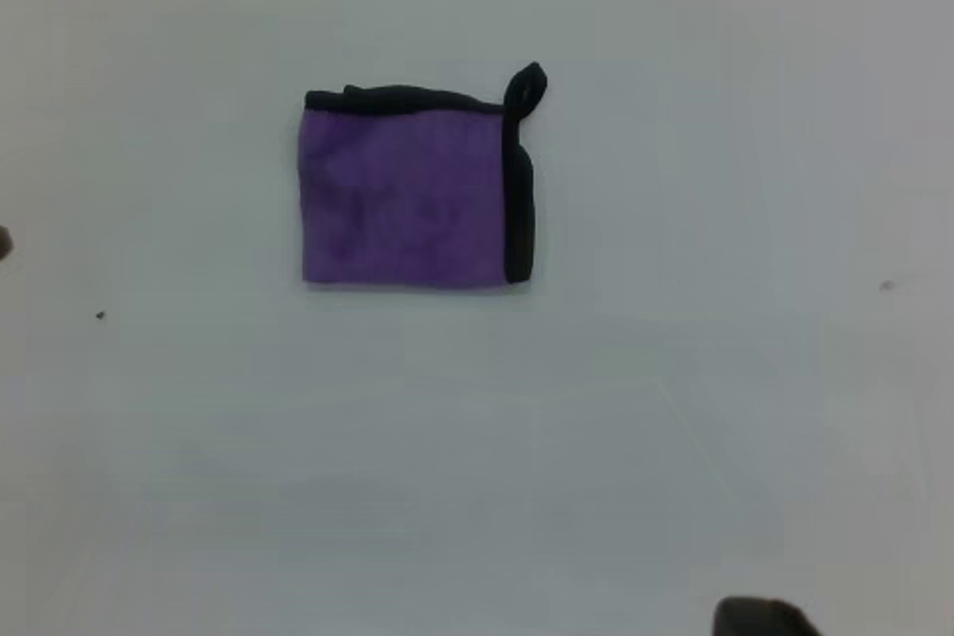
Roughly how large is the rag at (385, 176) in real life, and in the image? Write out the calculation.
Real size ≈ 11.9 cm
Edge pixels: (299, 176), (534, 176)
Size in pixels = 534 − 299 = 235 px
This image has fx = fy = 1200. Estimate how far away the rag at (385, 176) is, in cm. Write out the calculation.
Depth = focal length × real size / size in pixels = 1200 × 11.9 / 235 = 60.8 cm
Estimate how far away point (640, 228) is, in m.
0.588
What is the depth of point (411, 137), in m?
0.619
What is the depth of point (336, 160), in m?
0.614
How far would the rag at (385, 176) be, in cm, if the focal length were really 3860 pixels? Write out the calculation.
Depth = focal length × real size / size in pixels = 3860 × 11.9 / 235 = 195.5 cm
